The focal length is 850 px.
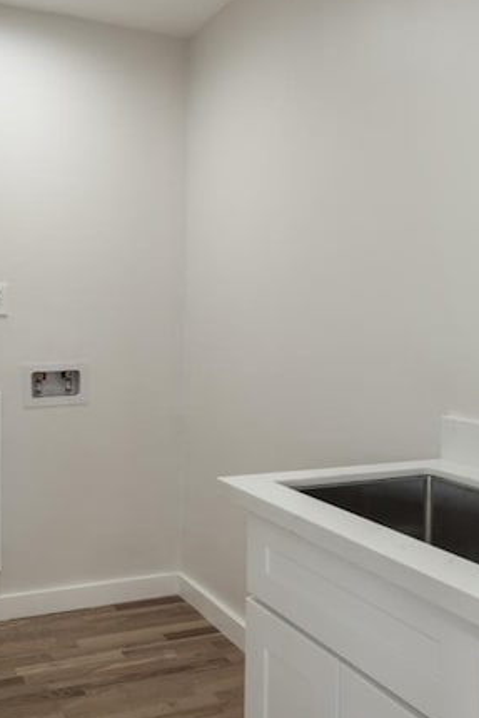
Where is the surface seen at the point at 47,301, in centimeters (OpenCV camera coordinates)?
(-83, -26, 367)

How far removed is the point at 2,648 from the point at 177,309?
1514 mm

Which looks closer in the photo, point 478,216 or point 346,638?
point 346,638

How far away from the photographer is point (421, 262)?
7.46ft

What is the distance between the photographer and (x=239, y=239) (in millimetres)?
3346

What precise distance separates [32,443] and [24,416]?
0.12 metres

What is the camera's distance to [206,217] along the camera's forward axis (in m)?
3.65

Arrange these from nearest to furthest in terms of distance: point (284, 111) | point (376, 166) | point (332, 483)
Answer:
point (332, 483) < point (376, 166) < point (284, 111)

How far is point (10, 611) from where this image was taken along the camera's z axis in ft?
12.2

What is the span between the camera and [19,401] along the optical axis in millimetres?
3658

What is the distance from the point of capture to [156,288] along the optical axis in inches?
153

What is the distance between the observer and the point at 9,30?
3451 millimetres

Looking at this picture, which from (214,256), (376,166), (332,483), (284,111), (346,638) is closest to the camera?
(346,638)

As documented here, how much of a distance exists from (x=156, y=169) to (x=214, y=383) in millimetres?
1007

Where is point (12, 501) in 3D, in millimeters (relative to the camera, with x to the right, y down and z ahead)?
(-944, 568, 3692)

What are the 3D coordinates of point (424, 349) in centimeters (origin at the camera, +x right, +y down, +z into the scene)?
(49, -3, 228)

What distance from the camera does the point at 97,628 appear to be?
3.64 m

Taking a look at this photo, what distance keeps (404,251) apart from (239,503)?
85 centimetres

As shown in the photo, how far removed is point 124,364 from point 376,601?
2438mm

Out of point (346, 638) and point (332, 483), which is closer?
point (346, 638)

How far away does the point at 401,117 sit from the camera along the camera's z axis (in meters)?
2.31

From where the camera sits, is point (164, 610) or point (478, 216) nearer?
point (478, 216)

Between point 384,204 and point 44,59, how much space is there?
1.89m
